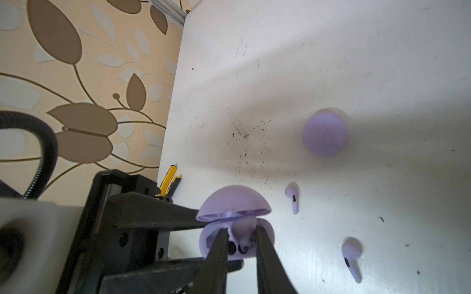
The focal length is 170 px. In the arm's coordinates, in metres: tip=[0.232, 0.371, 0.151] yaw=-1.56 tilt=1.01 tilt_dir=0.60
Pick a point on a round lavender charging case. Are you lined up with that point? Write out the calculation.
Round lavender charging case: at (233, 207)
Spot straight below the gripper: (249, 234)
Error right in the picture: about -0.002 m
Error up in the picture: about 0.015 m
Picture right, in the arm's axes = (cos(yaw), sin(yaw)) = (cos(-1.56), sin(-1.56)) = (0.011, -1.000)
Picture up, in the arm's axes = (-sin(yaw), cos(yaw)) = (1.000, 0.011)
Move = error right * picture right + error up * picture up = -0.002 * (0.011, -1.000) + 0.015 * (1.000, 0.011) = (0.015, 0.002) m
New position = tip + move = (0.232, 0.371) + (0.015, 0.002) = (0.247, 0.373) m
Distance to move = sqrt(0.015^2 + 0.002^2) = 0.015 m
Lined up (within 0.02 m)? 0.015 < 0.02, so yes
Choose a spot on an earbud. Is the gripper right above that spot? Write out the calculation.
Earbud: at (350, 251)
Spot straight below the gripper: (249, 234)
Error right in the picture: about 0.029 m
Error up in the picture: about -0.027 m
Picture right, in the arm's axes = (cos(yaw), sin(yaw)) = (cos(-1.56), sin(-1.56)) = (0.011, -1.000)
Picture up, in the arm's axes = (-sin(yaw), cos(yaw)) = (1.000, 0.011)
Move = error right * picture right + error up * picture up = 0.029 * (0.011, -1.000) + (-0.027) * (1.000, 0.011) = (-0.027, -0.029) m
New position = tip + move = (0.232, 0.371) + (-0.027, -0.029) = (0.205, 0.342) m
Distance to move = sqrt((-0.027)^2 + (-0.029)^2) = 0.040 m
Lined up (within 0.02 m)? 0.040 >= 0.02, so no
